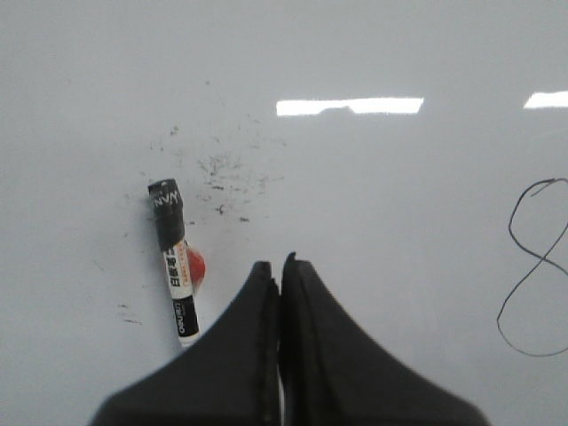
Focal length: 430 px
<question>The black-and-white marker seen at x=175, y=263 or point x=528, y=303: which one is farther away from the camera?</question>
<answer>Point x=528, y=303</answer>
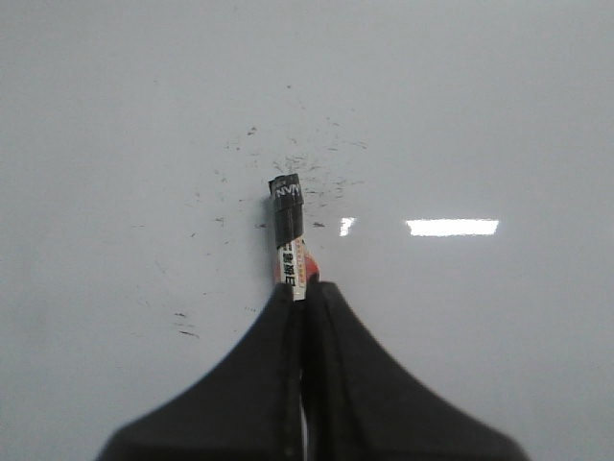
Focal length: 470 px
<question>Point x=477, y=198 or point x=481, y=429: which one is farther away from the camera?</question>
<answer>Point x=477, y=198</answer>
